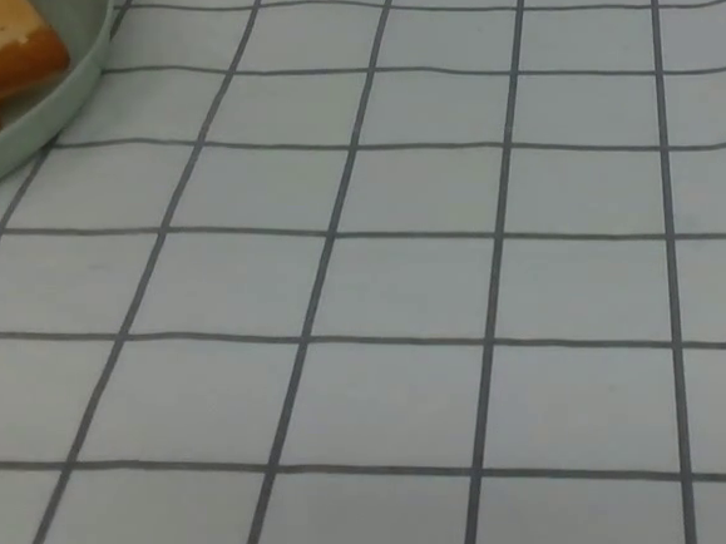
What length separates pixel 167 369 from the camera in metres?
0.298

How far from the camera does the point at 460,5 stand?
1.334 ft

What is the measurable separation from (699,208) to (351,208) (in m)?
0.100

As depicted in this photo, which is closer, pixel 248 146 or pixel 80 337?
pixel 80 337

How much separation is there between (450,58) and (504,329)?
0.126 metres

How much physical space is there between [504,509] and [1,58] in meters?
0.206

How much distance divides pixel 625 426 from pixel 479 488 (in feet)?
0.124

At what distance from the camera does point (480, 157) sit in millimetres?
343

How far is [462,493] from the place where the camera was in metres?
0.258

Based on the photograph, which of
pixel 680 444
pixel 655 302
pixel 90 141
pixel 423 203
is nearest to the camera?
pixel 680 444

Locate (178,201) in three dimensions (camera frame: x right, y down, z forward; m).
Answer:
(-0.054, -0.021, 0.346)

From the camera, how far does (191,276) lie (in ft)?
1.057

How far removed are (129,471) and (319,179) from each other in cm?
10.9

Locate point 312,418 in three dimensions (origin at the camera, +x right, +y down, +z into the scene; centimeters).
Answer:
(-1.2, 3.5, 28.1)

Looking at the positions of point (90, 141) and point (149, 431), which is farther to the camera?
point (90, 141)

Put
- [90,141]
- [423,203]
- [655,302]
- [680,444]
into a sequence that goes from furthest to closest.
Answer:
[90,141] → [423,203] → [655,302] → [680,444]

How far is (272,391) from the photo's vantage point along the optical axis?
0.288 meters

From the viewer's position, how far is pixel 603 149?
0.339 meters

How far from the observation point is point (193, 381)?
0.965 ft

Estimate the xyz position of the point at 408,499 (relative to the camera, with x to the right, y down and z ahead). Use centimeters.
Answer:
(1.0, 5.2, 25.9)

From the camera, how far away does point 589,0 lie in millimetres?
399

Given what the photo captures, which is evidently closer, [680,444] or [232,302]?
[680,444]

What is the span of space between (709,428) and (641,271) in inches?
2.16
